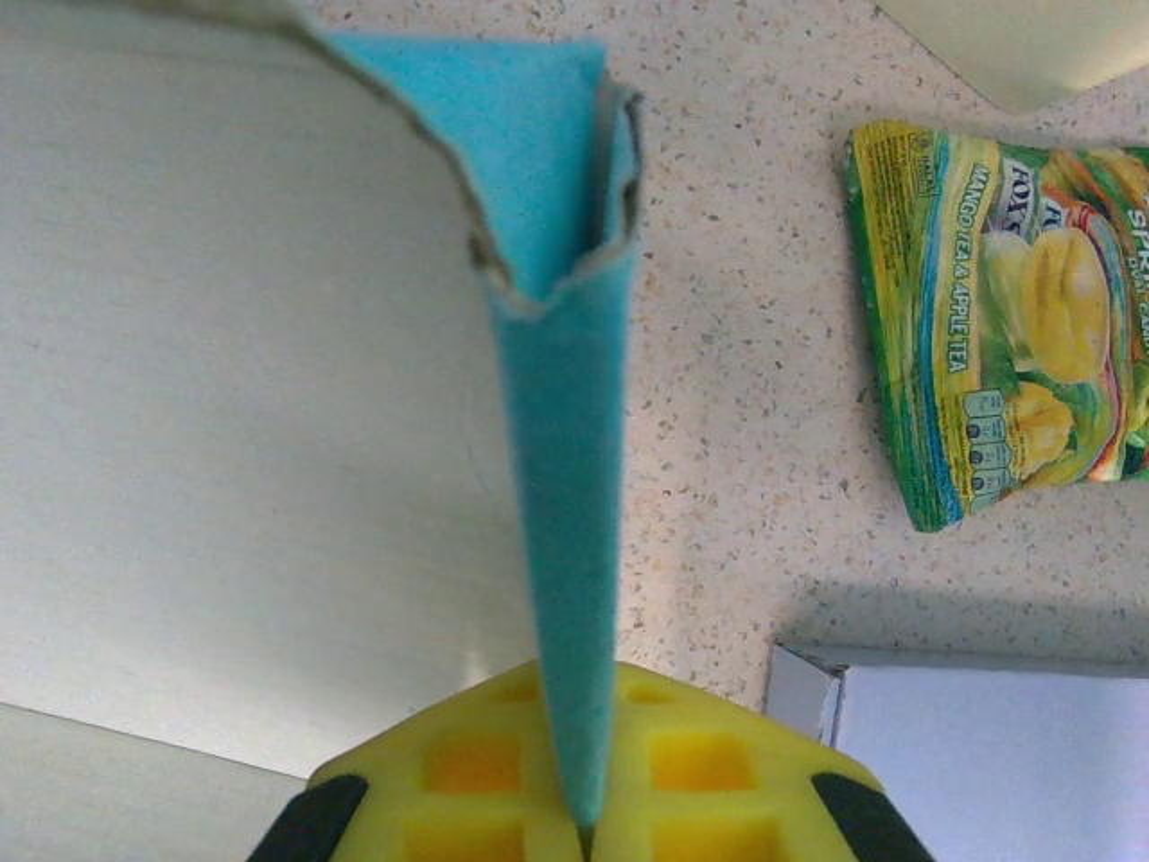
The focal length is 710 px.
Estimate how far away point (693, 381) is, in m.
0.23
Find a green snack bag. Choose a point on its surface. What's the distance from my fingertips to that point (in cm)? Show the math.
Where the fingertips would meet: pixel (587, 699), depth ≈ 9.3 cm
Green snack bag: pixel (1002, 255), depth ≈ 22.8 cm
Ahead = object depth - fingertip depth = 22.8 - 9.3 = 13.5 cm
Right of the fingertips ≈ 13.8 cm
Down from the fingertips ≈ -9.4 cm
Straight-line distance = √(ahead² + right² + down²) = √(13.5² + 13.8² + (-9.4)²) = 21.5 cm
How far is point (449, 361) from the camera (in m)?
0.19
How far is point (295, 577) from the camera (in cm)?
18.8
